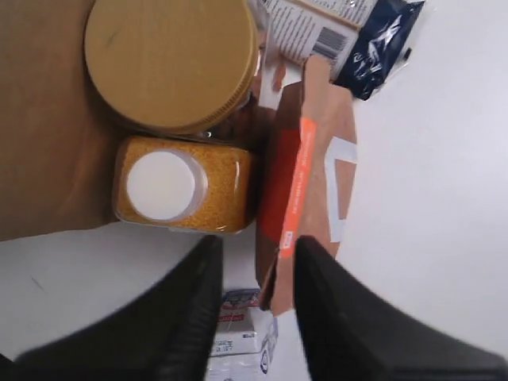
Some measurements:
Query: what's the in-plane offset to the blue packet at x=380, y=40 from the tool tip's line
1) 10.4 cm left, 6.3 cm up
2) 10.4 cm right, 6.3 cm up
3) 10.4 cm right, 6.3 cm down
4) 10.4 cm left, 6.3 cm down
Result: 2)
Query: Compute the depth of the blue packet at x=380, y=40 in camera coordinates.
1) 50.5 cm
2) 31.9 cm
Result: 2)
